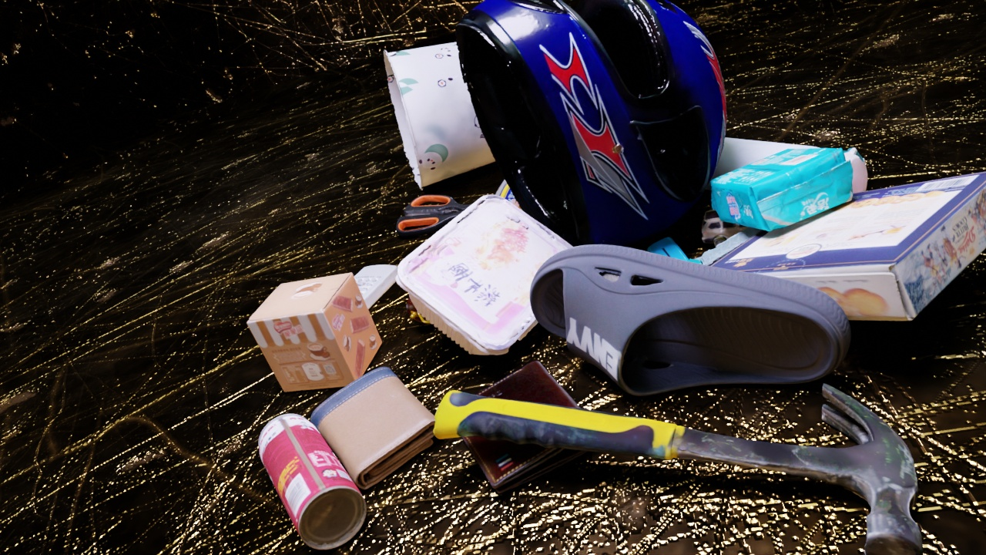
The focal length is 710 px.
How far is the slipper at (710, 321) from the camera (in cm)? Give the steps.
Edges: (530, 299), (841, 361)
Physical size parallel to the image plane ≈ 25.5 cm
Apparent size = √((841 - 530)² + (361 - 299)²) = 317 px
Distance from the camera = focal length × physical size / apparent size = 710 × 25.5 / 317 = 57.1 cm
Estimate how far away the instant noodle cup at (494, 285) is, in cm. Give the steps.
Edges: (527, 214), (440, 331)
Physical size parallel to the image plane ≈ 15.0 cm
Apparent size = √((527 - 440)² + (331 - 214)²) = 146 px
Distance from the camera = focal length × physical size / apparent size = 710 × 15.0 / 146 = 72.9 cm
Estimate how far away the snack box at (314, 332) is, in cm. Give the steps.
Edges: (293, 281), (339, 387)
Physical size parallel to the image plane ≈ 12.2 cm
Apparent size = √((339 - 293)² + (387 - 281)²) = 116 px
Distance from the camera = focal length × physical size / apparent size = 710 × 12.2 / 116 = 74.7 cm
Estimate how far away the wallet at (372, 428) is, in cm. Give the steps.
Edges: (335, 454), (414, 396)
Physical size parallel to the image plane ≈ 8.8 cm
Apparent size = √((414 - 335)² + (454 - 396)²) = 98 px
Distance from the camera = focal length × physical size / apparent size = 710 × 8.8 / 98 = 63.8 cm
